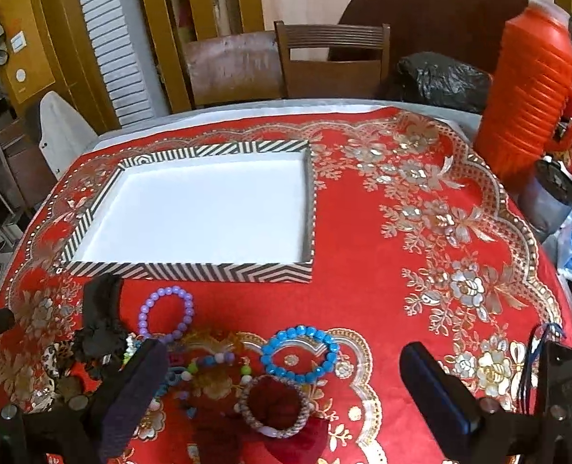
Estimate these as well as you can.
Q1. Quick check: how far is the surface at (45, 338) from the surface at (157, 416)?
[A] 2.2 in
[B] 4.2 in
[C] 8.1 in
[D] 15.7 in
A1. C

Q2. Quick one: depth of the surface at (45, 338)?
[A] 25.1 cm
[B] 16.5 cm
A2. A

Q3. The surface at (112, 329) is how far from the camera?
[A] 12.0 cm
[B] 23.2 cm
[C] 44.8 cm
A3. B

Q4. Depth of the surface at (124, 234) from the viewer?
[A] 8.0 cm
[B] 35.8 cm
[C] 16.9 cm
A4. B

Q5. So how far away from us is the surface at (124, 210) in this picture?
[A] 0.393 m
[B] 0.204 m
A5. A

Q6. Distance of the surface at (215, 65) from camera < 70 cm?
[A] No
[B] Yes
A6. A

